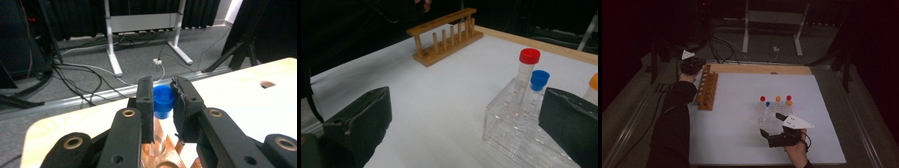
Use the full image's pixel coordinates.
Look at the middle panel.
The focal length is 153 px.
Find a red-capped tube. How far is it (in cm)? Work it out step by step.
Position in the image: (528, 58)
Opposite edges: (512, 101), (533, 48)
Span in the image = √((533 - 512)² + (101 - 48)²) = 57 px
True span ≈ 6.8 cm
Distance from the camera = focal length · true span / span in the image = 153 · 6.8 / 57 = 18.3 cm
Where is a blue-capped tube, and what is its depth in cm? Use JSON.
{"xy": [540, 80], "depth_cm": 15.5}
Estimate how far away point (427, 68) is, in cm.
39.7
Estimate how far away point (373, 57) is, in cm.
46.8
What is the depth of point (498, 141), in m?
0.213
